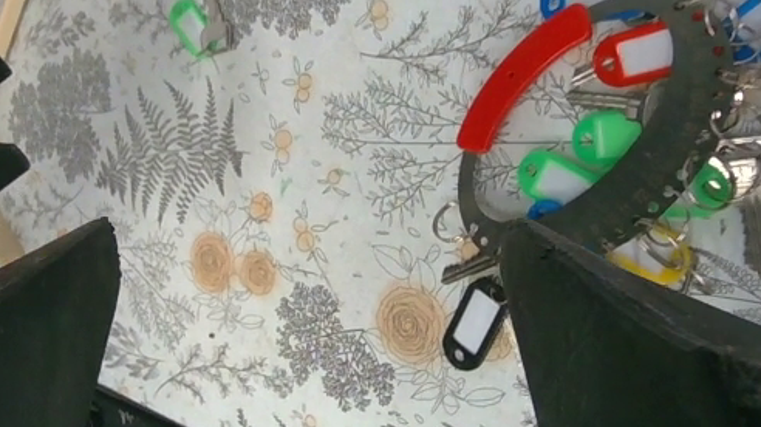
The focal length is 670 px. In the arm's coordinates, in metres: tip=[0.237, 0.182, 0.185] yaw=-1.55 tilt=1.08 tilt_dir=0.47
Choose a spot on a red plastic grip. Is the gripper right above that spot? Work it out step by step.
Red plastic grip: pixel (563, 33)
Where the gripper would land: (567, 207)
Error right in the image ≈ 0.001 m
Error up in the image ≈ 0.073 m
Image right, in the arm's axes = (cos(yaw), sin(yaw)) = (cos(-1.55), sin(-1.55)) = (0.021, -1.000)
Image up, in the arm's axes = (-sin(yaw), cos(yaw)) = (1.000, 0.021)
Move = error right × image right + error up × image up = 0.001 × (0.021, -1.000) + 0.073 × (1.000, 0.021) = (0.073, 0.001) m
Goal = tip + move = (0.237, 0.182) + (0.073, 0.001) = (0.310, 0.183) m
Length of the move = √(0.073² + 0.001²) = 0.073 m
Lined up (within 0.02 m)? 0.073 ≥ 0.02, so no
